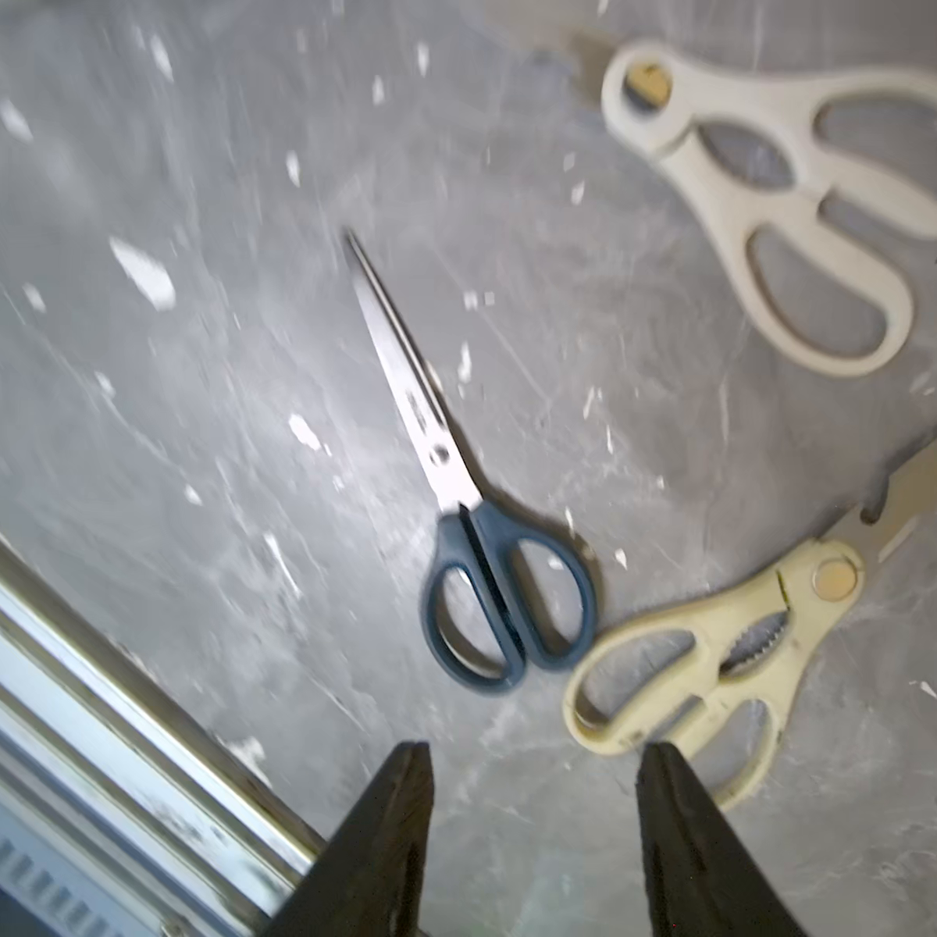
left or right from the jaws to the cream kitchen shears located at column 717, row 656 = right
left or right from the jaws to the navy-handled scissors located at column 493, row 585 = left
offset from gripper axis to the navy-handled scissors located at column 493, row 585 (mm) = left by 13, down by 42
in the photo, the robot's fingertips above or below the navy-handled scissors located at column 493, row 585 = below
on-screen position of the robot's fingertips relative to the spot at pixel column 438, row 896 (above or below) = above
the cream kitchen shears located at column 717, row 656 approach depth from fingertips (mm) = 89
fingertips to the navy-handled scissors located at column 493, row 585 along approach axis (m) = 0.104
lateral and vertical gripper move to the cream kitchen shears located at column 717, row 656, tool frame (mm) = right by 72, down by 61
